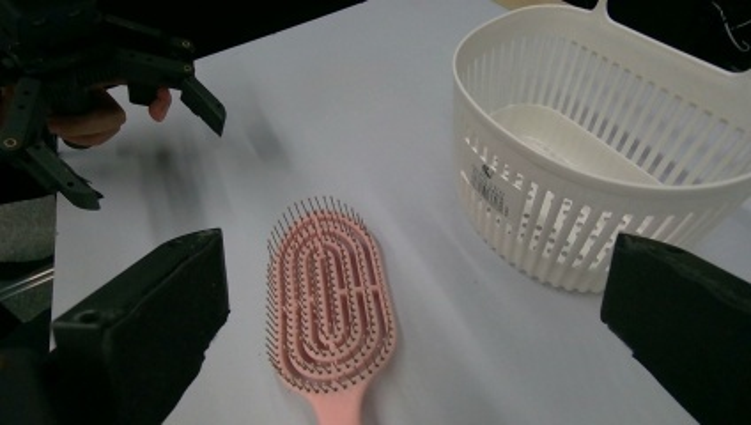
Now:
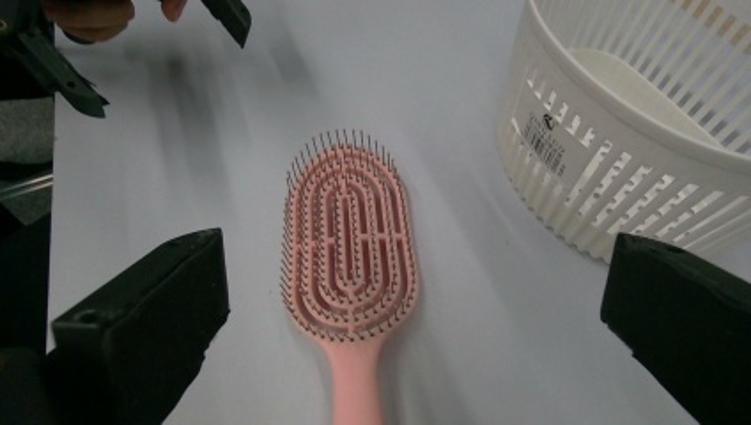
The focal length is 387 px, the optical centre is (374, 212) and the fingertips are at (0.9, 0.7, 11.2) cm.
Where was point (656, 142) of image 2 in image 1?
[567, 180]
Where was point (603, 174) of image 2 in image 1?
[538, 210]
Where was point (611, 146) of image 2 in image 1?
[537, 186]
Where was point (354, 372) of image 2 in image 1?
[338, 420]
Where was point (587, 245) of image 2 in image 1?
[545, 275]
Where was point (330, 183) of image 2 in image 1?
[307, 246]
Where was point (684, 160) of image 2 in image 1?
[593, 192]
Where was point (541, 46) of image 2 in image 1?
[468, 110]
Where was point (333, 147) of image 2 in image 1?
[308, 214]
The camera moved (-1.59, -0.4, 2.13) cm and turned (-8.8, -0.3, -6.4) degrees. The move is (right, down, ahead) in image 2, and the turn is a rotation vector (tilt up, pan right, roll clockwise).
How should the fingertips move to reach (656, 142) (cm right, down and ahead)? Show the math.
In image 1: (567, 180)
Lens distortion: small
With the camera's turn undone = (567, 180) rotated by (8.8, 0.3, 6.4) degrees = (579, 142)
Shift in x = 579 - 656 = -77 px
Pixels from centre = 579 - 374 = 205 px
Depth = (focal length * move right - pixels from centre * move ahead) / shift = (387 * (-1.59) - 205 * 2.13) / (-77) = (-615.33 - 436.65) / (-77) = -1051.98 / (-77) = 13.7 cm
Right of the camera = (x - centre x) * depth / focal length = (656 - 374) * 13.7 / 387 = 10.0 cm
Down from the camera = (y - centre y) * depth / focal length = (142 - 212) * 13.7 / 387 = -2.5 cm
Offset = (right, down, depth) - fingertips = (10.0, -2.5, 13.7) - (0.9, 0.7, 11.2) = (9.1, -3.2, 2.5) cm
Would closing now pinch that exact spot? no
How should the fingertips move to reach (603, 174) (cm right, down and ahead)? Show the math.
In image 1: (538, 210)
Lens distortion: small
With the camera's turn undone = (538, 210) rotated by (8.8, 0.3, 6.4) degrees = (544, 169)
Shift in x = 544 - 603 = -59 px
Pixels from centre = 544 - 374 = 170 px
Depth = (focal length * move right - pixels from centre * move ahead) / shift = (387 * (-1.59) - 170 * 2.13) / (-59) = (-615.33 - 362.1) / (-59) = -977.43 / (-59) = 16.6 cm
Right of the camera = (x - centre x) * depth / focal length = (603 - 374) * 16.6 / 387 = 9.8 cm
Down from the camera = (y - centre y) * depth / focal length = (174 - 212) * 16.6 / 387 = -1.6 cm
Offset = (right, down, depth) - fingertips = (9.8, -1.6, 16.6) - (0.9, 0.7, 11.2) = (8.9, -2.3, 5.4) cm
Would closing now pinch that exact spot? no
